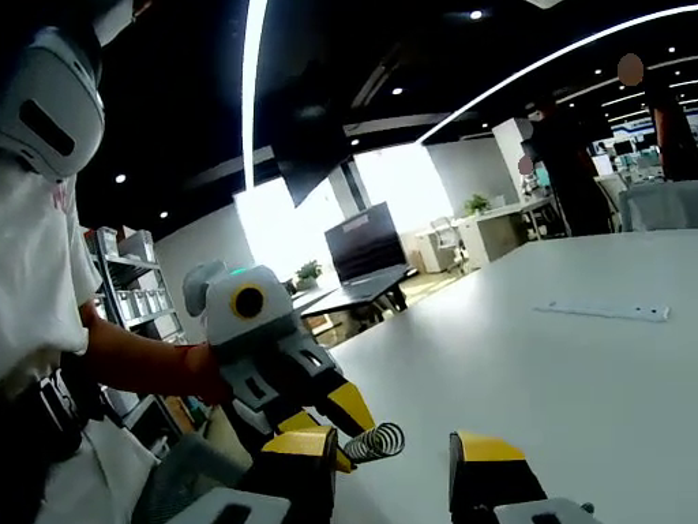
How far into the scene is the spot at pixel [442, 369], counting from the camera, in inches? 18.1in
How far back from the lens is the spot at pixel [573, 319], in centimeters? 39.2cm
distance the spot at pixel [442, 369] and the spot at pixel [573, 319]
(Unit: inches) 10.3in
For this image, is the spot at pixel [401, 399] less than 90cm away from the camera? yes
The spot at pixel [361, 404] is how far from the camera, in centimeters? 16.4cm
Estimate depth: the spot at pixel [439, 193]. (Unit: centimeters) 512.8cm
